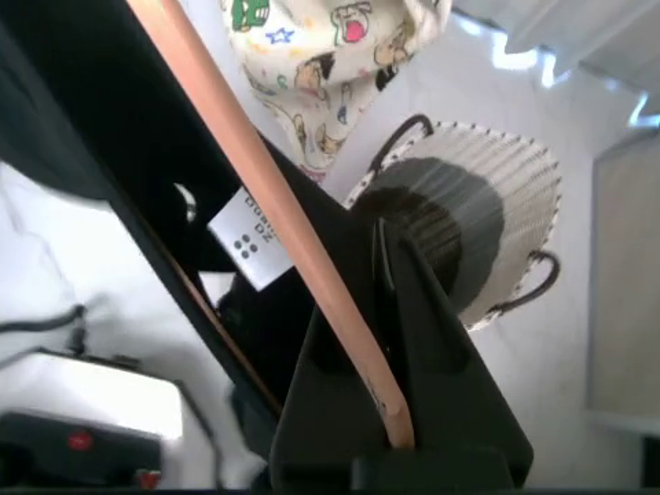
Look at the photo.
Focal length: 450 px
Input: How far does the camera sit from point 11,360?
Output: 0.75 metres
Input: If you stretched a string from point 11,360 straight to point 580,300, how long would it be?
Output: 1.40 metres
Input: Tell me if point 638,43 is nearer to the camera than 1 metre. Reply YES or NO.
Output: NO
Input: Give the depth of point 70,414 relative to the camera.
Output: 0.74 metres
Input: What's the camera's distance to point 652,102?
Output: 1.48 metres
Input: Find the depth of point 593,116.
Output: 1.44 metres
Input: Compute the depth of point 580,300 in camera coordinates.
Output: 1.30 metres
